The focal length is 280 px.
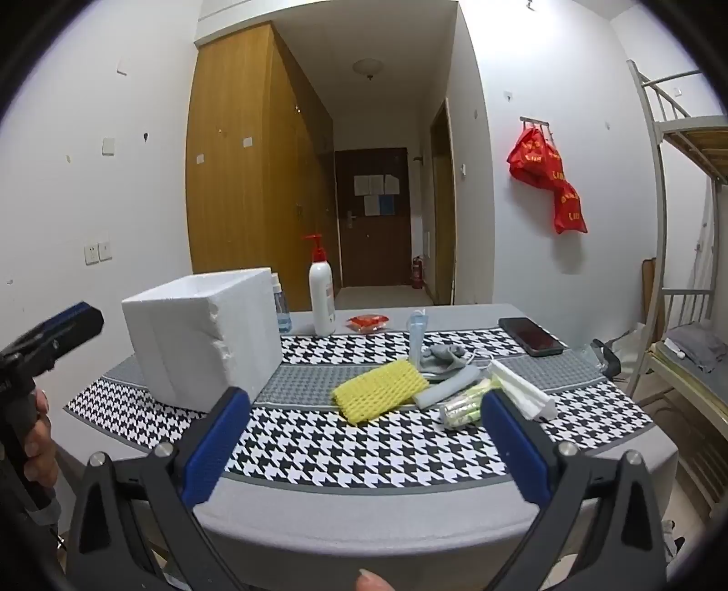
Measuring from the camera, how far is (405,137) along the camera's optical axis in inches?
136.35

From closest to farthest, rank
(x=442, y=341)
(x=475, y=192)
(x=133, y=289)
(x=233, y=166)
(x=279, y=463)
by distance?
(x=279, y=463) → (x=442, y=341) → (x=133, y=289) → (x=233, y=166) → (x=475, y=192)

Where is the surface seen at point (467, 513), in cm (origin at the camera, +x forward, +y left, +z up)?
(17.5, -8.6, -17.0)

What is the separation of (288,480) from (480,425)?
216mm

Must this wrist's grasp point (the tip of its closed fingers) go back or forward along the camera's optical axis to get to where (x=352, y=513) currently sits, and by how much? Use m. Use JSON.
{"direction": "forward", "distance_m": 0.059}

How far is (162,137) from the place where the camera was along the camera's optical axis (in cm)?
110.4

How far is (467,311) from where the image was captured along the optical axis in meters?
0.656

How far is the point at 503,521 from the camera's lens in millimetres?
158

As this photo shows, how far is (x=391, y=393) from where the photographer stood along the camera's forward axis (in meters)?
0.334

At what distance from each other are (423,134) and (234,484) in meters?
3.730

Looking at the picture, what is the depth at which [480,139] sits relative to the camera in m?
1.308

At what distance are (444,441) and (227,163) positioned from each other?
1784 mm

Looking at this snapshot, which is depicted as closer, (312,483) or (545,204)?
(312,483)

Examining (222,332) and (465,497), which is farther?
(222,332)

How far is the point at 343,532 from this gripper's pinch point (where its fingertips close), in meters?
0.148

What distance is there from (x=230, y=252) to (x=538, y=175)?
1826 mm

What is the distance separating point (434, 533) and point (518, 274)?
1.504 m

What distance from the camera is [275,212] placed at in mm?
1651

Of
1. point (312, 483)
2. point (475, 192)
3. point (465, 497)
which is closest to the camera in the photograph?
point (465, 497)

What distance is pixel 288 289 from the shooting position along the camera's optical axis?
6.345 ft

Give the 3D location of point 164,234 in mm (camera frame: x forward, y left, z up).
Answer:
(1299, 1186, 444)

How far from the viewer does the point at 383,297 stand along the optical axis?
11.809 feet

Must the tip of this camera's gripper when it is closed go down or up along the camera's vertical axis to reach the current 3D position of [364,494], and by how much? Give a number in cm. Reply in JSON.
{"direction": "down", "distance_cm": 12.8}

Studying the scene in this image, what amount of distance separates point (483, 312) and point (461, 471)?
0.487m

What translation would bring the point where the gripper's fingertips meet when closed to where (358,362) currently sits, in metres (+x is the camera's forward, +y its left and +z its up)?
(0.325, 0.011, -0.050)

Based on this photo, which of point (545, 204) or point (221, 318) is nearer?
point (221, 318)

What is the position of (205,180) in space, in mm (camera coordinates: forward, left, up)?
(1424, 1007, 822)
